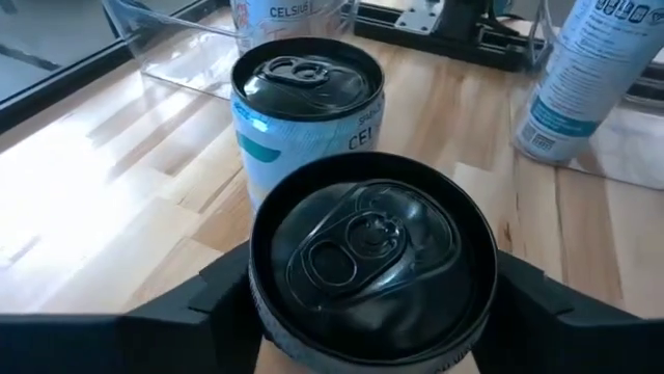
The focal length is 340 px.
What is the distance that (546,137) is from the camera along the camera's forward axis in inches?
11.95

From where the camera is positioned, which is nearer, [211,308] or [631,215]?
[211,308]

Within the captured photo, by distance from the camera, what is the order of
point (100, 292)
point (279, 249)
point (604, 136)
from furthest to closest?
point (604, 136) → point (100, 292) → point (279, 249)

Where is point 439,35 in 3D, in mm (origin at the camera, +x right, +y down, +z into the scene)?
(141, -205, 446)

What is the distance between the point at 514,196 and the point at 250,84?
25.9 cm

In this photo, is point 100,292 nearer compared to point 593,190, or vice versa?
point 100,292

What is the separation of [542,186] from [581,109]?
7.0 centimetres

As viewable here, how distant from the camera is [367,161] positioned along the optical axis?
9.1 centimetres

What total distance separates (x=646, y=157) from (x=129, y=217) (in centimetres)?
48.2

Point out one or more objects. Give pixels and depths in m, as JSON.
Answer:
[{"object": "upright can", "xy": [372, 244], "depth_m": 0.077}]

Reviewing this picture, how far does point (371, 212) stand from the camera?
0.270 feet

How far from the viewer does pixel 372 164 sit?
0.091 meters

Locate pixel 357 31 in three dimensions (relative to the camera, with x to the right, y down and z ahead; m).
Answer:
(0.033, -0.225, 0.477)

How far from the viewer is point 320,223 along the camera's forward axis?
0.082 meters

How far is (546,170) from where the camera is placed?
12.38 inches

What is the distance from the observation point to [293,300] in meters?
0.073

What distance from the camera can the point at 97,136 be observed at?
0.320 meters
